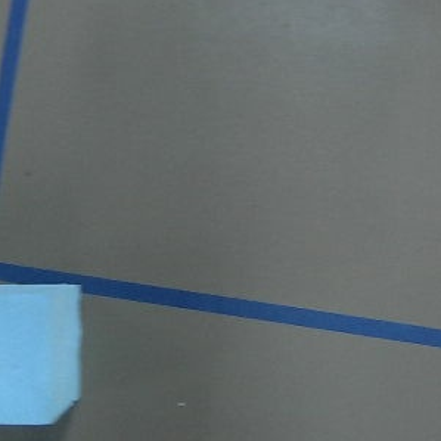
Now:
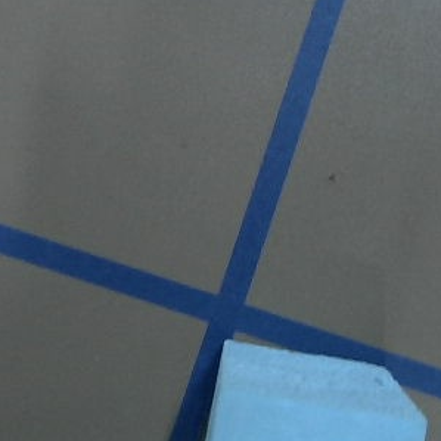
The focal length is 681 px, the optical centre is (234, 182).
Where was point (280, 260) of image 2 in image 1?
[3, 231]
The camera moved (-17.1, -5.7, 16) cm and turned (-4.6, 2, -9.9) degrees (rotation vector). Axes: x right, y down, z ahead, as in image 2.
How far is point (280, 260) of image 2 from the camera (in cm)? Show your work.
Same point in image 1: (3, 231)
Lens distortion: small
With the camera's turn undone = (3, 231) rotated by (4.6, -2, 9.9) degrees = (-24, 134)
Shift in x = -24 − 280 = -304 px
Pixels from centre = -24 − 234 = -258 px
Depth = (focal length × move right − pixels from centre × move ahead) / shift = (681 × (-17.1) − (-258) × 16) / (-304) = (-11645.1 − (-4128)) / (-304) = -7517.1 / (-304) = 24.7 cm
